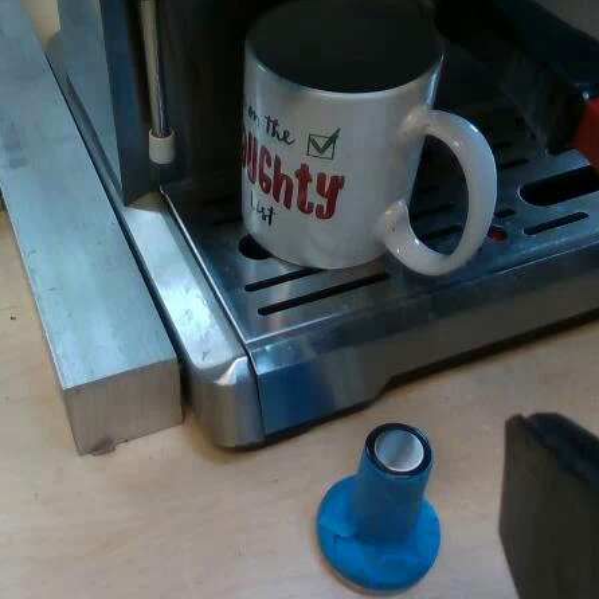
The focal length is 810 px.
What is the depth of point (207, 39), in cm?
36.3
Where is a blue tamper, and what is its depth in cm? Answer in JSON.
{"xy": [382, 512], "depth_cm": 31.0}
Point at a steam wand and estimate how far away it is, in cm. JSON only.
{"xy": [157, 75], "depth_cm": 36.5}
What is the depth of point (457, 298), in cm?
37.0
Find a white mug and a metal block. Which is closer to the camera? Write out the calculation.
White mug: pixel (341, 143), depth ≈ 32.4 cm
Metal block: pixel (66, 263), depth ≈ 39.1 cm
Depths: 32.4 < 39.1
Closer: white mug
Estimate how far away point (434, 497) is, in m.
0.362
